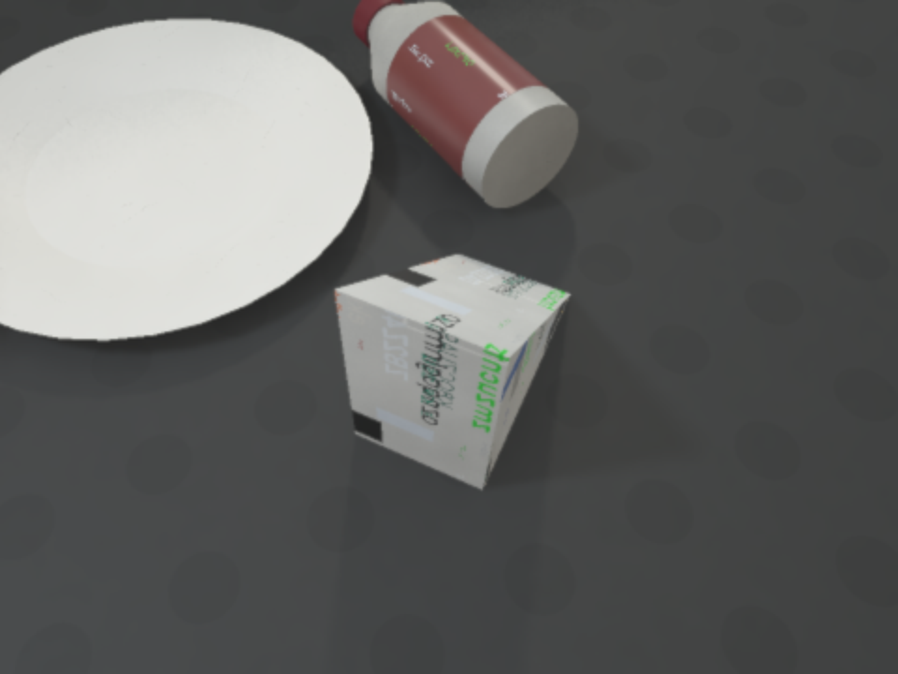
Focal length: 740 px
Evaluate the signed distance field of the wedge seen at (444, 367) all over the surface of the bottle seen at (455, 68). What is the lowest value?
~28 millimeters
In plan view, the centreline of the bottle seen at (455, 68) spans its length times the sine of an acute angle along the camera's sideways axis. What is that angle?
~39°
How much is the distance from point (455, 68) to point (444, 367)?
~177 millimeters
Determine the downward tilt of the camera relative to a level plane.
~56°
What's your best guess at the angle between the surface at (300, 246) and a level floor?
~11°
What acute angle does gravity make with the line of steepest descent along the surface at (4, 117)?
~78°
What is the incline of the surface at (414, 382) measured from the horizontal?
~90°
